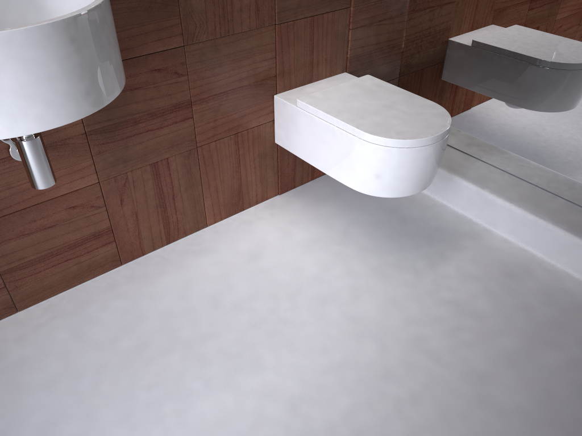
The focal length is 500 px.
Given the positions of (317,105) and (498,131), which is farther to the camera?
(498,131)

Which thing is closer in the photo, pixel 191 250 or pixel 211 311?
pixel 211 311

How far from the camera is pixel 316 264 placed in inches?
63.7

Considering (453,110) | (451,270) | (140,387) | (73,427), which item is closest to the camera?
(73,427)

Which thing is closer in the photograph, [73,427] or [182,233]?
[73,427]

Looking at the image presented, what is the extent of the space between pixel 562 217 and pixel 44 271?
62.4 inches

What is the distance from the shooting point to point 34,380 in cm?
127

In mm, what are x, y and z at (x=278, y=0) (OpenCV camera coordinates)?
(-38, -650, 1502)

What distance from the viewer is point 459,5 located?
1.71 m

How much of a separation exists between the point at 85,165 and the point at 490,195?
50.6 inches

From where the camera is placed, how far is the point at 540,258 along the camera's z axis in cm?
164

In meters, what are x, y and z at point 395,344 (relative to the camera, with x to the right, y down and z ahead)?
(0.28, 0.34, 1.36)

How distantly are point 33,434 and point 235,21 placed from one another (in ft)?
3.88

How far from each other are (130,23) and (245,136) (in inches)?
20.9

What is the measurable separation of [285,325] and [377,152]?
0.55 metres

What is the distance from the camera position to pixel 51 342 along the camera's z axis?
1.37 m

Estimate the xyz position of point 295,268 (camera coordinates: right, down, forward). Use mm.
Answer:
(14, 161, 1600)

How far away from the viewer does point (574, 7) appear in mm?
1435

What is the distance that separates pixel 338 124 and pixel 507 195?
667 millimetres

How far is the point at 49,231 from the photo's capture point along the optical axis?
139 cm

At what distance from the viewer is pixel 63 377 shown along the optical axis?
50.4 inches

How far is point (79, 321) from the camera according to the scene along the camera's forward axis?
1428mm

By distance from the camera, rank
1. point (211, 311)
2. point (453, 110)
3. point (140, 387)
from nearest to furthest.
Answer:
1. point (140, 387)
2. point (211, 311)
3. point (453, 110)
